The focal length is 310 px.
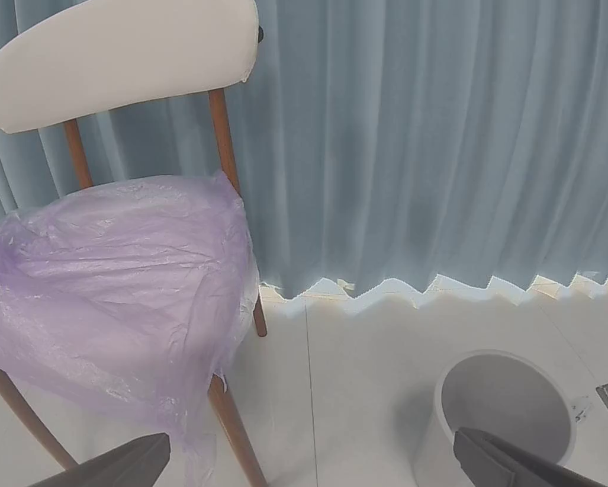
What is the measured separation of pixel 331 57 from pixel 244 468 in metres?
0.768

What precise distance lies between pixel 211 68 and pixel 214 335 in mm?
367

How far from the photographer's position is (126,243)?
1.094 ft

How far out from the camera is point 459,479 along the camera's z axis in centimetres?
33.7

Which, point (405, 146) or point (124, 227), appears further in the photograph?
point (405, 146)

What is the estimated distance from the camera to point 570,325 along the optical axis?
2.692 feet

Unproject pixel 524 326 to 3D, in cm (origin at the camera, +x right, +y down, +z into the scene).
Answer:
(70.9, 24.6, 82.7)

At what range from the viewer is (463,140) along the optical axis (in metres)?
0.670

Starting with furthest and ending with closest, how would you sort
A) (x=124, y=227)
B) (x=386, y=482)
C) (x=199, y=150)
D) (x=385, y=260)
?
(x=385, y=260) > (x=199, y=150) > (x=386, y=482) > (x=124, y=227)

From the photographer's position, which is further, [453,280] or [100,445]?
[453,280]

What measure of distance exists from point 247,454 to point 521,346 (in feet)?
2.725

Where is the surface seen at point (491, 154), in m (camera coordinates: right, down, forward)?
(0.485, -0.244, 0.722)

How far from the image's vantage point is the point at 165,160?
71.0 centimetres

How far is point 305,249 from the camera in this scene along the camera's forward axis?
0.810m

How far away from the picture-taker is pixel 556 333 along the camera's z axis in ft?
2.603

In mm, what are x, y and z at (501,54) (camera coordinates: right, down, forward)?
(469, -471, 610)

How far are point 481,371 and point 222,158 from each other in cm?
57.9

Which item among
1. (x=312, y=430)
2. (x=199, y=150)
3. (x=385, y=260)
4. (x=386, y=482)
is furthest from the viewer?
(x=385, y=260)

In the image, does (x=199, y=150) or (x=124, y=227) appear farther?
(x=199, y=150)

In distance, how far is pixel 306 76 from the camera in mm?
608

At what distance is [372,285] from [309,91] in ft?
1.825

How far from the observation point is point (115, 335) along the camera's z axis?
8.39 inches

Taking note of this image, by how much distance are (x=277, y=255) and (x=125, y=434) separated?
0.553 meters
